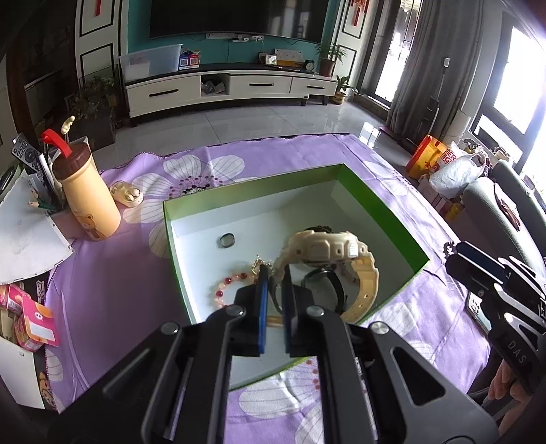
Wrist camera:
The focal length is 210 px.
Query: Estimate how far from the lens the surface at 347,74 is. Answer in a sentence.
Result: The distance from the camera to the surface at 347,74 is 2098 millimetres.
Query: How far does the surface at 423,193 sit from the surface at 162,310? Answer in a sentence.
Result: The distance separating the surface at 162,310 and the surface at 423,193 is roughly 1469 millimetres.
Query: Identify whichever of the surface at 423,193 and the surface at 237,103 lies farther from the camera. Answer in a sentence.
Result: Of the surface at 423,193 and the surface at 237,103, the one sitting further away is the surface at 237,103.
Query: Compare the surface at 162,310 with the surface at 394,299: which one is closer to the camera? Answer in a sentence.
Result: Weighing the surface at 162,310 against the surface at 394,299 for camera distance, the nearer is the surface at 162,310.
